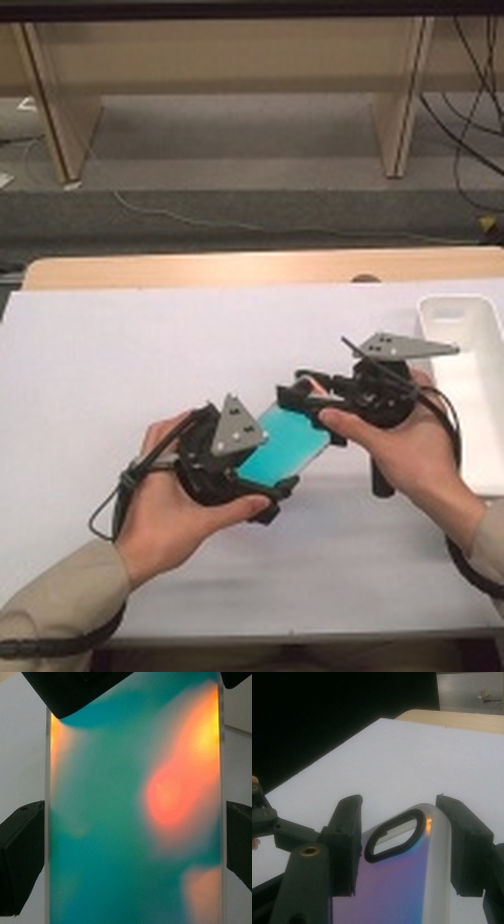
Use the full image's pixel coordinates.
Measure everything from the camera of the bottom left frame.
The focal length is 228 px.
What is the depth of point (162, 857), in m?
0.08
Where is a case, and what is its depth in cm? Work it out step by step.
Pixel: (134, 808)
Edges: (47, 798), (220, 798)
Apparent span = 220 − 47 = 173 px
Actual span ≈ 6.0 cm
Distance = focal length × actual span / apparent span = 228 × 6.0 / 173 = 7.9 cm
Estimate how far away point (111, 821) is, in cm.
7.8
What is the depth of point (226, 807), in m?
0.08
